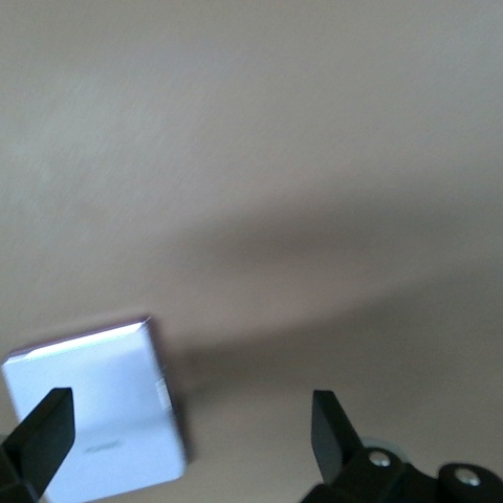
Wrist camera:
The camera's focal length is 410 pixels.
Q1. Sideways adjustment for the phone?
A1. 3.9 centimetres to the left

Q2. How much more forward travel do the fingers need to be level with the phone?
A2. 4.1 centimetres

Q3. On the wrist camera, does the arm need to shift up or down to be pointed dead at the phone?
A3. down

